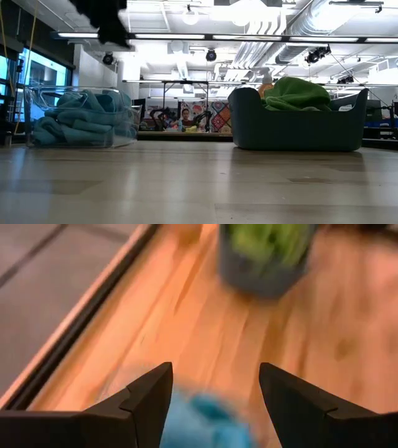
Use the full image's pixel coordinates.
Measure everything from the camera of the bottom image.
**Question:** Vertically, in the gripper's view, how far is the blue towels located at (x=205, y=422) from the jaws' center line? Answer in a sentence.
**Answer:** Shift 11.7 cm down to line up.

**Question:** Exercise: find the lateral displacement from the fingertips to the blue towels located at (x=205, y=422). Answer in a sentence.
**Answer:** It comes to 0.4 cm to the left.

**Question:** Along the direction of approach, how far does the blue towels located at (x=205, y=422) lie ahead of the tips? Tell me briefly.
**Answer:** About 8.9 cm along the axis.

